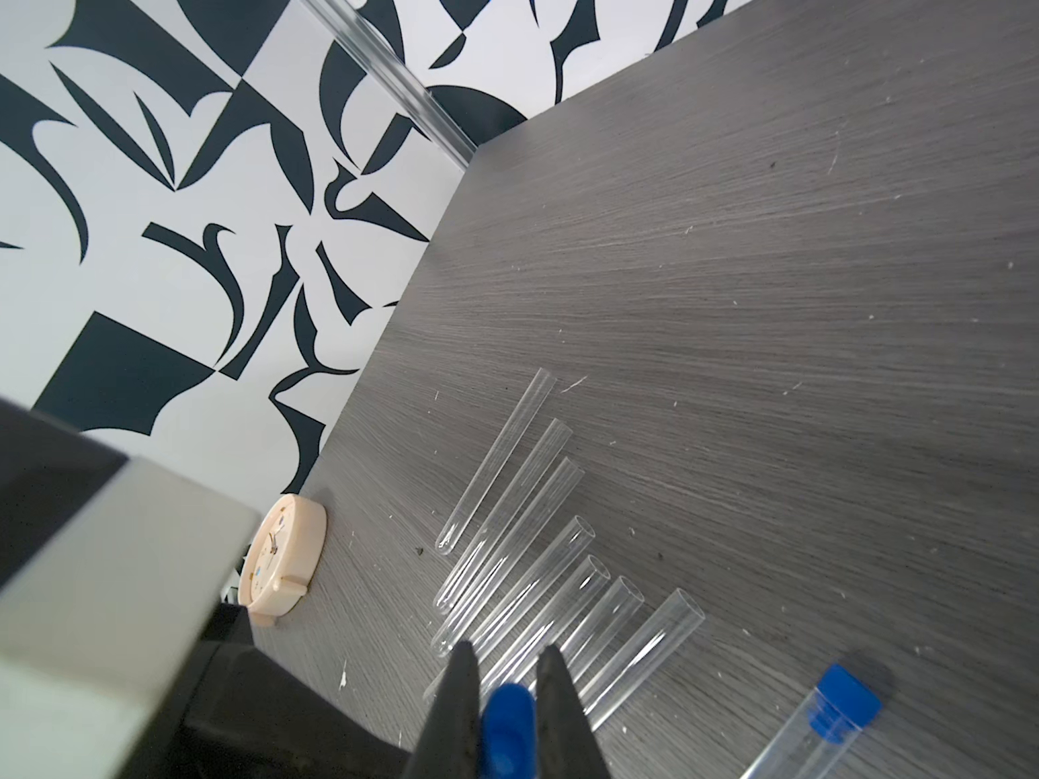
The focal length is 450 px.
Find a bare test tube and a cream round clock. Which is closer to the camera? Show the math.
Bare test tube: pixel (544, 379), depth: about 35.2 cm
Cream round clock: pixel (284, 552), depth: about 49.0 cm
Depths: 35.2 < 49.0
Closer to the camera: bare test tube
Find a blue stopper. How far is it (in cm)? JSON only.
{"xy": [508, 749], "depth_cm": 6.5}
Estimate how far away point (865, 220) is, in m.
0.225
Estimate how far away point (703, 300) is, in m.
0.277
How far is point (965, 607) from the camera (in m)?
0.146
